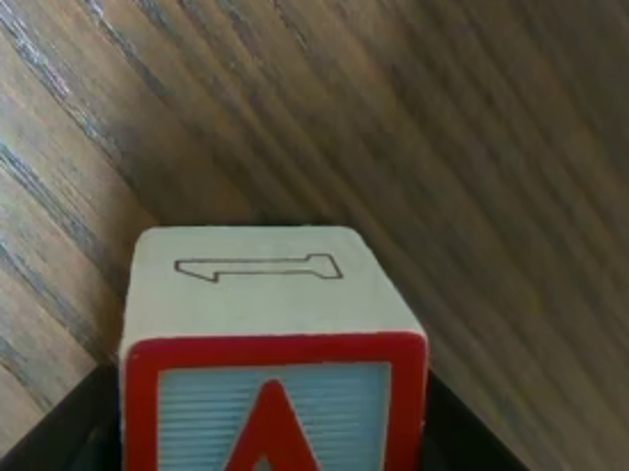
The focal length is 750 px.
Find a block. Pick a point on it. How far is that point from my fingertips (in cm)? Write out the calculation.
Where the fingertips would meet: at (247, 406), depth: about 9.5 cm
Block: at (273, 357), depth: about 7.2 cm
Forward = object depth - fingertip depth = 7.2 - 9.5 = -2.3 cm
Right of the fingertips: about 0.3 cm
Down from the fingertips: about -1.3 cm
Distance = sqrt(forward^2 + right^2 + down^2) = sqrt((-2.3)^2 + 0.3^2 + (-1.3)^2) = 2.7 cm
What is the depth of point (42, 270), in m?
0.10
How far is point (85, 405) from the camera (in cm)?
7.9
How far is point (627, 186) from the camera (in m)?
0.11
